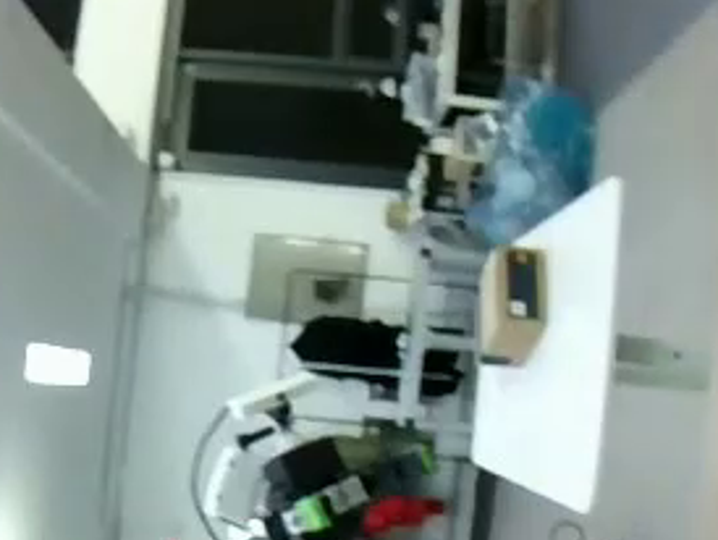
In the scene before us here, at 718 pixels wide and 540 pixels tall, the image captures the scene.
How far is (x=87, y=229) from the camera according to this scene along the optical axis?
14.755 ft

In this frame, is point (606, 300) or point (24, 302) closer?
point (606, 300)

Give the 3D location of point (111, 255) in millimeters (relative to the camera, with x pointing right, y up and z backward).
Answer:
(-1290, 90, -4892)

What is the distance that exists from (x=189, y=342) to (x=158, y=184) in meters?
0.959

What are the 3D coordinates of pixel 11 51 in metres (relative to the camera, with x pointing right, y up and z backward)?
(-1.305, 0.876, -3.456)

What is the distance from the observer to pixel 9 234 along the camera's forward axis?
352.4 cm

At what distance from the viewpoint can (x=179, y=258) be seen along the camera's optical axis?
5548 millimetres

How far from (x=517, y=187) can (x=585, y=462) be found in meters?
2.744

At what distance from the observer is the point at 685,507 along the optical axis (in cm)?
272.8

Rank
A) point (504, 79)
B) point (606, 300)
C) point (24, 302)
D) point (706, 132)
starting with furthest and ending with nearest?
point (504, 79) → point (24, 302) → point (706, 132) → point (606, 300)

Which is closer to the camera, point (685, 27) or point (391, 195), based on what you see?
point (685, 27)

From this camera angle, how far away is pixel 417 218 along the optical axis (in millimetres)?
5011

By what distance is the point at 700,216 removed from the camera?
305.2cm

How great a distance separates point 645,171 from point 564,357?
2035mm

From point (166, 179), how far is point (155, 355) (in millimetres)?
1048

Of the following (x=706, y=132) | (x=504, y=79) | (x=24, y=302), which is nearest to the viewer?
(x=706, y=132)

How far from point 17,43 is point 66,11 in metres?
1.747

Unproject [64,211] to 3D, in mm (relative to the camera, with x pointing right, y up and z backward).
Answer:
(-1312, 285, -4148)

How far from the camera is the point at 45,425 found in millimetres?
4041

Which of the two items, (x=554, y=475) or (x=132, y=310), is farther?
(x=132, y=310)

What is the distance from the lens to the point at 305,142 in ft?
18.462

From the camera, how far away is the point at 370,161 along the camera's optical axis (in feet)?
18.420

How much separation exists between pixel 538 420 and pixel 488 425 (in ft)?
1.592
